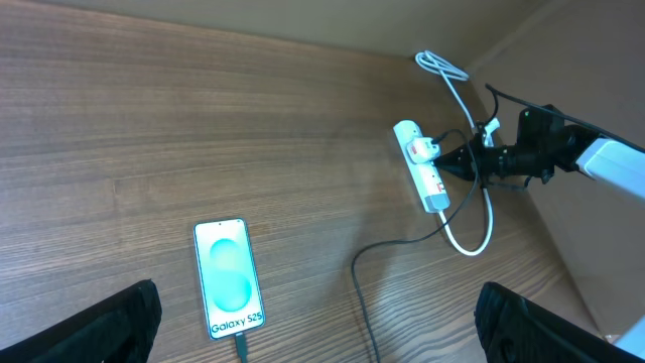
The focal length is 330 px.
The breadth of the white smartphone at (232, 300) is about 7.1 cm.
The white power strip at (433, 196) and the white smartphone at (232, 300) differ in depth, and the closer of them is the white smartphone.
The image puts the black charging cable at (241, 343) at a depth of 40.1 cm.
